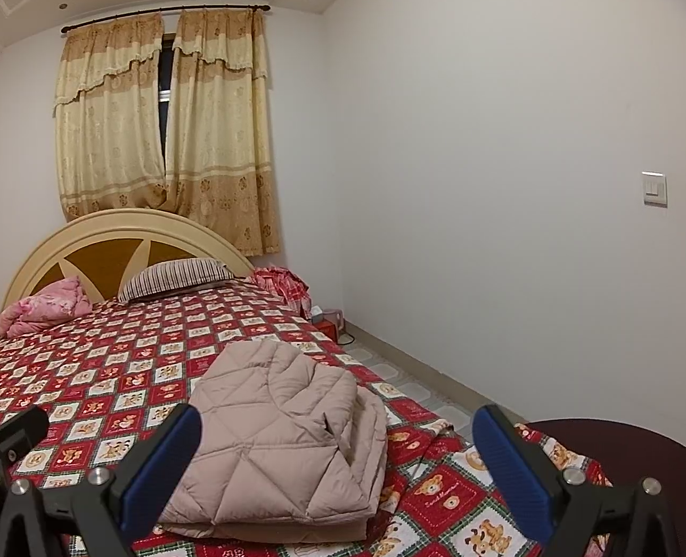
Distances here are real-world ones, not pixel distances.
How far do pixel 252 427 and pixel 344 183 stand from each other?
1.804 meters

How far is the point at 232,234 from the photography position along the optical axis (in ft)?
6.115

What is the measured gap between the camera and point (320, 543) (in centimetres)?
24.9

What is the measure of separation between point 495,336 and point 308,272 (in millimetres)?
1303

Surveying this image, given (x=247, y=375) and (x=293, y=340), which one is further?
(x=293, y=340)

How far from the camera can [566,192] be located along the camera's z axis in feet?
2.681

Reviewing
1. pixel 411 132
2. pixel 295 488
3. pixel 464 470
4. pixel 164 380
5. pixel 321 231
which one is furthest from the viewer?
pixel 321 231

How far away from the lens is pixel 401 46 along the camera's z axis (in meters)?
1.266

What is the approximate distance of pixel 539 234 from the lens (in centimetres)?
93.7

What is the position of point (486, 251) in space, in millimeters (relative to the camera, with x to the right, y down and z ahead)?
(548, -112, 1159)

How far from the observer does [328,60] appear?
5.937 feet

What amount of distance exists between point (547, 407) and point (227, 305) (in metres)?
1.323

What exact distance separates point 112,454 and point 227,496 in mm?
314

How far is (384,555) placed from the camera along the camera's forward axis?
227 mm

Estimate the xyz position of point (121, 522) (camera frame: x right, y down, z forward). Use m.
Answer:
(-0.053, 0.057, 0.047)

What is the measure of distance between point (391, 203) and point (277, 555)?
61.54 inches

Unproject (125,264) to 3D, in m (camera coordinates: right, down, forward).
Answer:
(-1.230, -0.113, 1.550)

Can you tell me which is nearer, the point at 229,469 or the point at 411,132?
the point at 229,469

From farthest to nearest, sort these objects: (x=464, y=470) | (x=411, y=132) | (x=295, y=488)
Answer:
(x=411, y=132), (x=464, y=470), (x=295, y=488)

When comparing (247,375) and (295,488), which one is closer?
(295,488)

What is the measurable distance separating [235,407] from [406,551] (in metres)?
0.254

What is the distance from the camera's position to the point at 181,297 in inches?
55.06

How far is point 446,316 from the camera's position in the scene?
4.653ft
